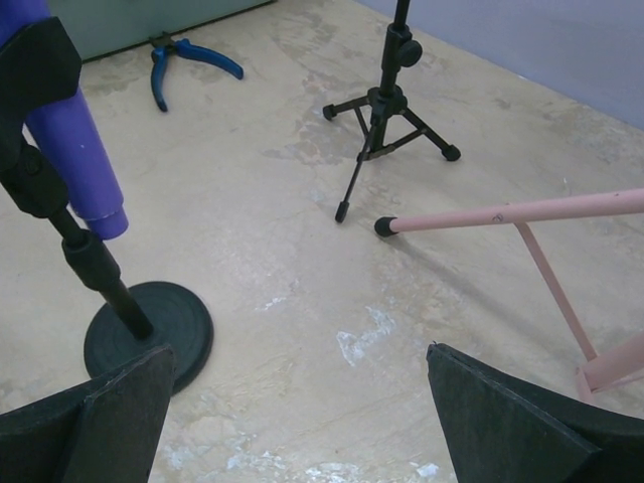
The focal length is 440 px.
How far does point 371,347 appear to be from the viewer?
1.266 feet

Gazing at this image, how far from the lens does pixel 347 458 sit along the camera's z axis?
0.34 meters

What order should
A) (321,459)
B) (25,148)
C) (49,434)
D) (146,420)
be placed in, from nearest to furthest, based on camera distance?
(49,434), (146,420), (25,148), (321,459)

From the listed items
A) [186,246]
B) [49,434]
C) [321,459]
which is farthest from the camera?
[186,246]

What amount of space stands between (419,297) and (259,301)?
0.15m

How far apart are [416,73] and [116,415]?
0.60 meters

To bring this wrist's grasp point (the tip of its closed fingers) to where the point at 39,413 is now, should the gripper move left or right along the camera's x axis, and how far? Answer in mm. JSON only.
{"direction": "left", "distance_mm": 46}

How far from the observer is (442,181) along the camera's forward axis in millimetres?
494

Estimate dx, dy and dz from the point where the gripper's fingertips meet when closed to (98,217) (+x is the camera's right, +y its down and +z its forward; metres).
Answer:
(-0.128, -0.052, 0.113)

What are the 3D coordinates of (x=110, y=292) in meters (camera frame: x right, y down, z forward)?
(-0.146, 0.035, 0.295)

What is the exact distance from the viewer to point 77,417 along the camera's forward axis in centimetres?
8.0

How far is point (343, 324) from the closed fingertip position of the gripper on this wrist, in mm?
256

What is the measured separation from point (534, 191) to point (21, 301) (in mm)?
539

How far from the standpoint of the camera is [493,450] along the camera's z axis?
9.7 centimetres

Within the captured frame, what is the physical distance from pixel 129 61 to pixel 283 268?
39.9cm

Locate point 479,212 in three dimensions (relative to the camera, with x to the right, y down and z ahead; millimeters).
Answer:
(116, -21, 326)

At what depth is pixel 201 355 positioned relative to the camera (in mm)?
365

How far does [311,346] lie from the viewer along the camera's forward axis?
1.263ft

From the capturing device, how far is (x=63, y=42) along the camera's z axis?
7.90 inches

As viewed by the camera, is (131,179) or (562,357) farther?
(131,179)

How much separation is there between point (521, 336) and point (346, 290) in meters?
0.16

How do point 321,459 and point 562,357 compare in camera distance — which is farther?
point 562,357

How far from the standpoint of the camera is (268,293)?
1.352 ft

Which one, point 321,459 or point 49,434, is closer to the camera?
point 49,434

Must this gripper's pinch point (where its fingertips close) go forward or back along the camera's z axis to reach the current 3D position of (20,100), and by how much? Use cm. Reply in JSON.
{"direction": "forward", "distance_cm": 4.0}

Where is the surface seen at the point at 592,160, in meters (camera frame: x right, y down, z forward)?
(0.316, -0.095, 0.519)

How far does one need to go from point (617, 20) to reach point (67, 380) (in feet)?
2.22
